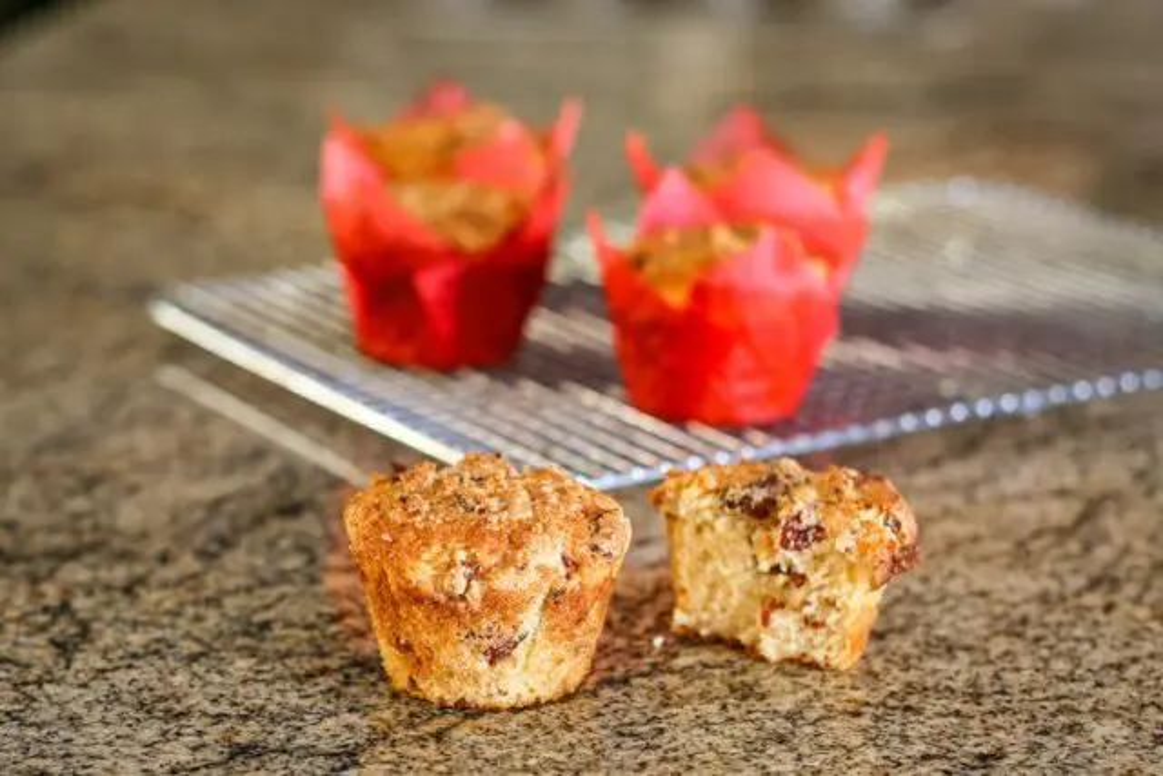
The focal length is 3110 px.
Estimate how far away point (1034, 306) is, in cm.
104.5
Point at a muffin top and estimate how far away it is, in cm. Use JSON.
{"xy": [482, 529], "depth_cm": 74.2}
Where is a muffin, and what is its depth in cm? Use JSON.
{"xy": [444, 224], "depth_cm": 97.3}
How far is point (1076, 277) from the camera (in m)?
1.077
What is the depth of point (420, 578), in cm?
73.8
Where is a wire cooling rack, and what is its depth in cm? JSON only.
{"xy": [885, 369], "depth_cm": 97.3}
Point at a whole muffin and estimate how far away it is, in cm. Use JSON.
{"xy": [486, 578], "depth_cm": 73.5}
